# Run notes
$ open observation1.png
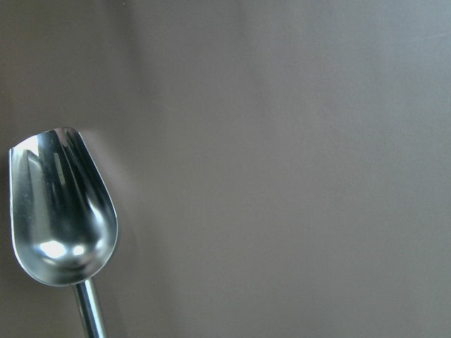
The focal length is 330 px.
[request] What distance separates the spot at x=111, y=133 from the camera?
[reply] Looks like 32.9 centimetres.
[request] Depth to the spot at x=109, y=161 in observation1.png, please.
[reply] About 33.2 centimetres.
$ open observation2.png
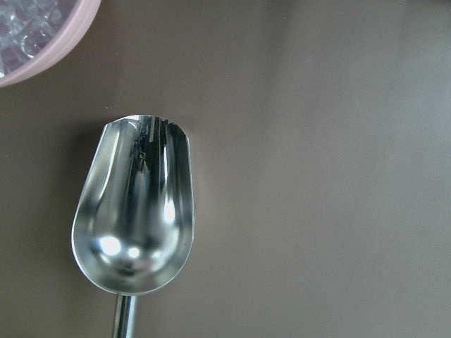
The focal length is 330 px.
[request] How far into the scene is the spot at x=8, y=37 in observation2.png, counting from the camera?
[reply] Maybe 20.9 centimetres.
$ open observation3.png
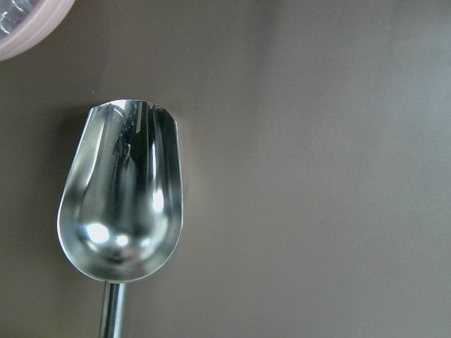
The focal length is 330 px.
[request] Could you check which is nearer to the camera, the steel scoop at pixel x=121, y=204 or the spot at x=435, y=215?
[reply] Going with the steel scoop at pixel x=121, y=204.
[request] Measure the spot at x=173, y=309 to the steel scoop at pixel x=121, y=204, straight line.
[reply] The distance is about 12.5 centimetres.
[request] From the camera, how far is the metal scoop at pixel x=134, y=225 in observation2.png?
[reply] 27.9 centimetres, roughly.
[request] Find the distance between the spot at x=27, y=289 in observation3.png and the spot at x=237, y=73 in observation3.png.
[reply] About 28.1 centimetres.
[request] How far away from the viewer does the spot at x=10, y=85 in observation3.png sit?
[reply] The camera is 27.3 centimetres from the spot at x=10, y=85 in observation3.png.
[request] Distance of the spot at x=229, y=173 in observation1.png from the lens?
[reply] Roughly 33.8 centimetres from the viewpoint.
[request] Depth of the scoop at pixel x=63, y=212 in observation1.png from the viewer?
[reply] Roughly 31.0 centimetres.
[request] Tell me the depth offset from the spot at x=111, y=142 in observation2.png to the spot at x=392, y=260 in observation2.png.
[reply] By about 5.6 centimetres.
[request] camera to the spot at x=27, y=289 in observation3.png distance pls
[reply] Close to 30.8 centimetres.
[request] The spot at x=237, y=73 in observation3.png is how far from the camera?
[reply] It's about 28.3 centimetres away.
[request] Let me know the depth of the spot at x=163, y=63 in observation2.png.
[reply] I'd estimate 28.2 centimetres.
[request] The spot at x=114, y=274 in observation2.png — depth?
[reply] I'd estimate 27.0 centimetres.
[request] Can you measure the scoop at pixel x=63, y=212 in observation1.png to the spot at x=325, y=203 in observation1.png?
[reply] Around 26.2 centimetres, point to point.
